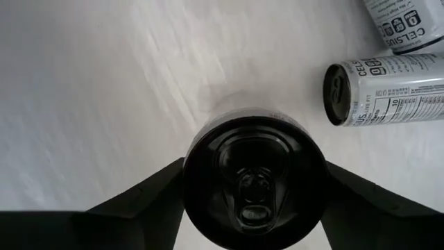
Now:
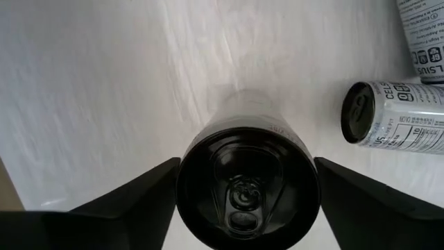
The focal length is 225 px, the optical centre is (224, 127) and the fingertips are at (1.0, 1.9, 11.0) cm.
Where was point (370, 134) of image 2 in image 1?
[351, 113]
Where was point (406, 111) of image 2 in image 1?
[380, 85]
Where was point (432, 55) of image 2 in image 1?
[396, 26]
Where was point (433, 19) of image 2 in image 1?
out of view
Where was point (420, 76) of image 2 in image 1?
[390, 47]
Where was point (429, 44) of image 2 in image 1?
[391, 16]
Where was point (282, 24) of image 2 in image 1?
[249, 23]
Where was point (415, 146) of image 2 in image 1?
[398, 117]
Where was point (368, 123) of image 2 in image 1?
[348, 103]
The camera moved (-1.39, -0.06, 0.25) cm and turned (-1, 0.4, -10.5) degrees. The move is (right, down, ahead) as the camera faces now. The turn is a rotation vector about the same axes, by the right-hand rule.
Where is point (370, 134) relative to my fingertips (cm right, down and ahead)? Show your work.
Same point in image 1: (351, 113)
Lens distortion: small
Without the rotation = (351, 113) rotated by (1, -0.4, 10.5) degrees = (350, 132)
Parallax in x = 350 − 370 = -20 px
Pixels from centre = 350 − 224 = 126 px
Depth = (focal length × move right − pixels from centre × move ahead) ÷ parallax = (225 × (-1.39) − 126 × 0.25) ÷ (-20) = (-312.75 − 31.5) ÷ (-20) = -344.25 ÷ (-20) = 17.2 cm
Right of the camera ≈ 11.3 cm
Down from the camera ≈ 0.6 cm
Offset = (right, down, depth) − fingertips = (11.3, 0.6, 17.2) − (1.0, 1.9, 11.0) = (10.3, -1.3, 6.2) cm
Would the fingertips close on that exact spot? no
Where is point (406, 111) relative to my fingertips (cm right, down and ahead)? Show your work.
Same point in image 1: (380, 85)
Lens distortion: small
Without the rotation = (380, 85) rotated by (1, -0.4, 10.5) degrees = (383, 110)
Parallax in x = 383 − 406 = -23 px
Pixels from centre = 383 − 224 = 159 px
Depth = (focal length × move right − pixels from centre × move ahead) ÷ parallax = (225 × (-1.39) − 159 × 0.25) ÷ (-23) = (-312.75 − 39.75) ÷ (-23) = -352.5 ÷ (-23) = 15.3 cm
Right of the camera ≈ 12.6 cm
Down from the camera ≈ -1.1 cm
Offset = (right, down, depth) − fingertips = (12.6, -1.1, 15.3) − (1.0, 1.9, 11.0) = (11.6, -3.0, 4.3) cm
Would the fingertips close on that exact spot? no
